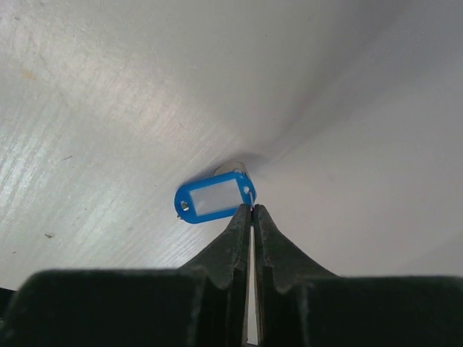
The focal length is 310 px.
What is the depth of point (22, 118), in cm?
13.4
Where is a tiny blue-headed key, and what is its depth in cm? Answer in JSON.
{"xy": [208, 198], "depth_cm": 16.7}
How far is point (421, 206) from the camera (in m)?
0.216
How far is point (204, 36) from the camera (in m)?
0.123
